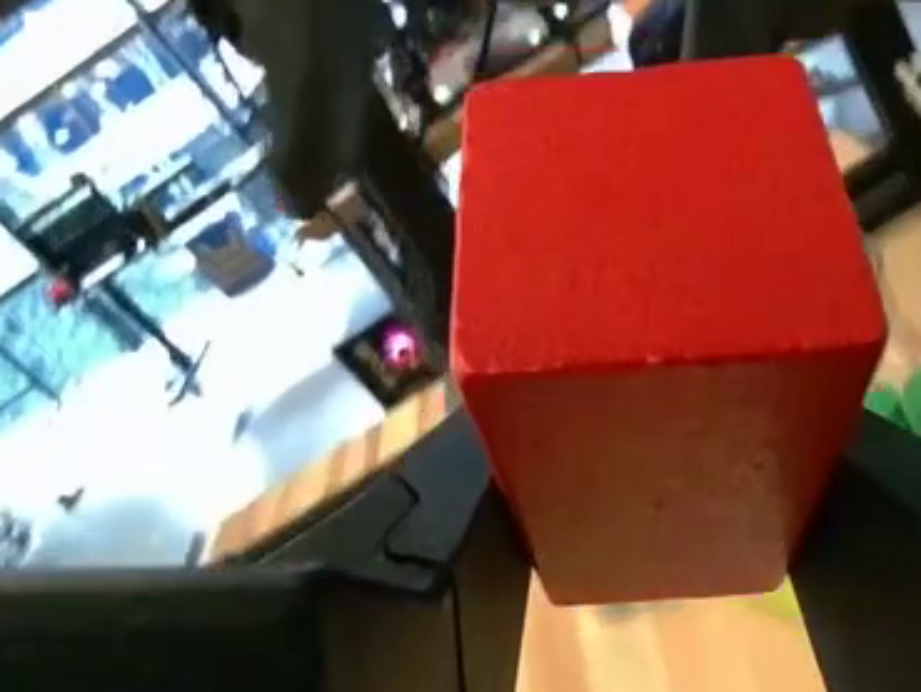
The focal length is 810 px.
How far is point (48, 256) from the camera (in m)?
4.036
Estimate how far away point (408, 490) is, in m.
0.071
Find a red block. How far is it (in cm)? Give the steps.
Pixel: (672, 323)
Endpoints: (451, 352), (881, 313)
Span in pixels = sqrt((881 - 451)**2 + (352 - 313)**2) = 432 px
Real span ~ 3.1 cm
Depth = focal length * real span / span in pixels = 810 * 3.1 / 432 = 5.8 cm
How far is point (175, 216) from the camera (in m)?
4.165
